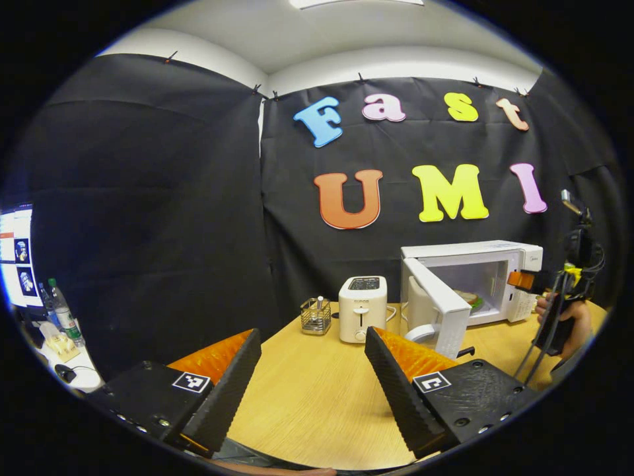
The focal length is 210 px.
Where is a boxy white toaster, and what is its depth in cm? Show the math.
Position in the image: (363, 293)
Opposite edges: (339, 309), (386, 309)
Apparent span = 386 - 339 = 47 px
Physical span ≈ 10.6 cm
Distance = focal length * physical span / apparent span = 210 * 10.6 / 47 = 47.4 cm
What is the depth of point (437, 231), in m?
0.79
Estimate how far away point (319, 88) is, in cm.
91.0
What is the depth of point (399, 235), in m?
0.83
